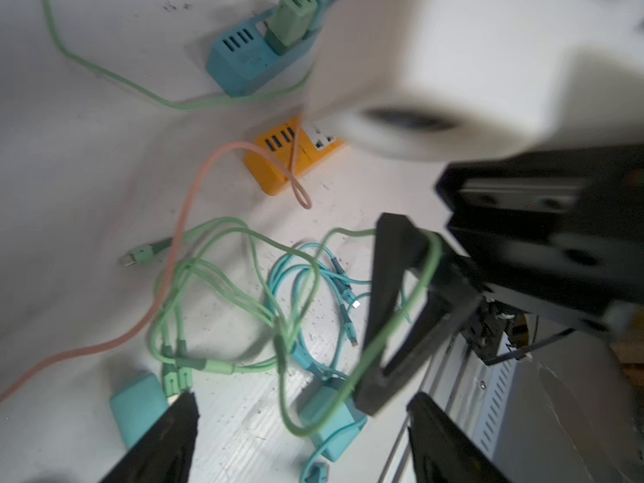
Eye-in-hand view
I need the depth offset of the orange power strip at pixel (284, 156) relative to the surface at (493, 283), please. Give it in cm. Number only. 13.7
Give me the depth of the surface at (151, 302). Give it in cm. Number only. 20.8
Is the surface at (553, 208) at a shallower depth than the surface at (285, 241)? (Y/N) Y.
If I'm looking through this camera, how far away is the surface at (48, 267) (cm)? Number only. 18.0
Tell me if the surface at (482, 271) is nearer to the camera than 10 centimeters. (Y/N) N.
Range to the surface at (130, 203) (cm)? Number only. 21.6
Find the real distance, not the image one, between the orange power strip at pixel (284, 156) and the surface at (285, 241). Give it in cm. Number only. 7.7
